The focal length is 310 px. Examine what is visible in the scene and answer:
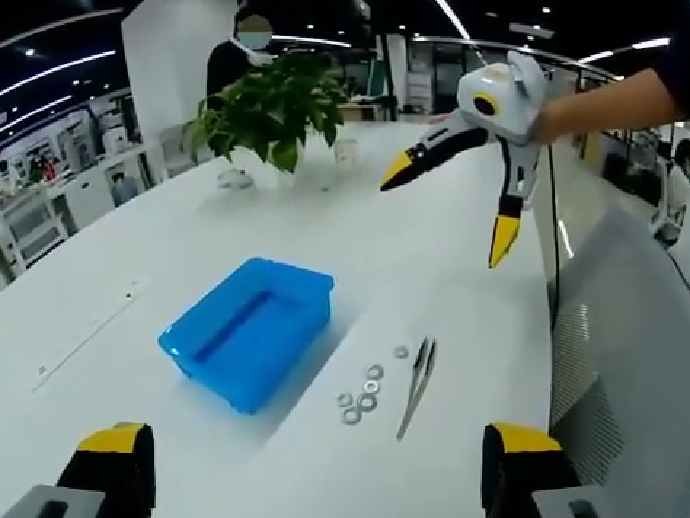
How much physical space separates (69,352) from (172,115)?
3.31 metres

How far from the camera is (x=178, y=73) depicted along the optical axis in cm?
246.5

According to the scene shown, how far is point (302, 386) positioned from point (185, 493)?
0.502ft

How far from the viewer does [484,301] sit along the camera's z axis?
0.36 meters

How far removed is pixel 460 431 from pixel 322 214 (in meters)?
0.46

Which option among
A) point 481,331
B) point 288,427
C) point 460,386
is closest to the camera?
point 288,427

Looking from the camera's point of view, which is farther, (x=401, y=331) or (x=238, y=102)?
(x=238, y=102)

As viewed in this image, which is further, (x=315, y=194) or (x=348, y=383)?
(x=315, y=194)

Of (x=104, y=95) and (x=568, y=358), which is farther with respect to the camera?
(x=104, y=95)

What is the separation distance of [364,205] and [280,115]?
0.806 ft

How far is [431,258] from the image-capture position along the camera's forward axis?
449 mm

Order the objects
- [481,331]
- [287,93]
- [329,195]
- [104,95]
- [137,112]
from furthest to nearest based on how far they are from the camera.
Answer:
1. [104,95]
2. [137,112]
3. [329,195]
4. [287,93]
5. [481,331]

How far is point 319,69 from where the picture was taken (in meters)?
0.61

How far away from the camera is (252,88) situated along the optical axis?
58.0cm

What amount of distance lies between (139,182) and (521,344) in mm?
3599

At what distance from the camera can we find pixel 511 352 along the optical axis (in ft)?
0.95

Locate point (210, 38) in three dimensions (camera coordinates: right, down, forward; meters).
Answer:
(-1.396, -2.527, 2.526)

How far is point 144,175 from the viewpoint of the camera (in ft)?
9.06

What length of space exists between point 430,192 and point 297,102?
1.144 feet

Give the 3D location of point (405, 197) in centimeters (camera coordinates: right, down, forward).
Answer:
(13.2, -13.6, 65.3)

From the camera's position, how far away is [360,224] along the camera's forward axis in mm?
547

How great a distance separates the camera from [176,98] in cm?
260.3

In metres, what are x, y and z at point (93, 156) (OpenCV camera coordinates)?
(-2.546, -1.166, 2.261)
